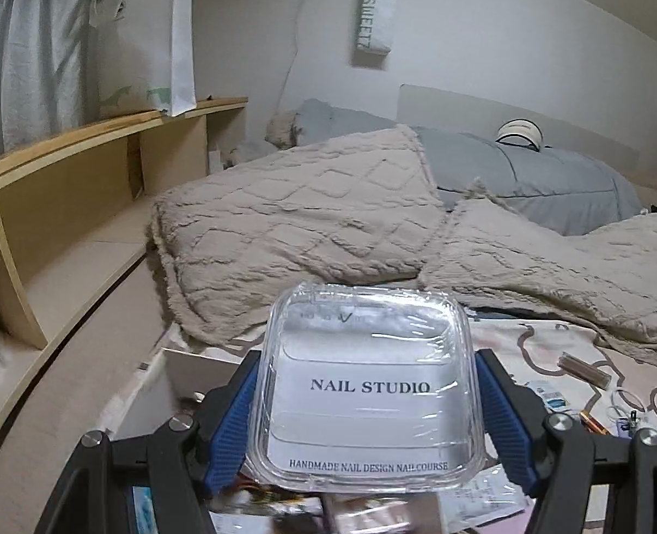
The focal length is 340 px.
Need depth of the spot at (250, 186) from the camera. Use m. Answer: 0.654 metres
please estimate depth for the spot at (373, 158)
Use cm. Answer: 75.0 centimetres
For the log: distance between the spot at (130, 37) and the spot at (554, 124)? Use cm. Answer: 144.1 centimetres
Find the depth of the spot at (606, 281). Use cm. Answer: 51.9 centimetres
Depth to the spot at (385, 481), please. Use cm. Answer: 8.8 centimetres
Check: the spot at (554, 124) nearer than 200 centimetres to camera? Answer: yes
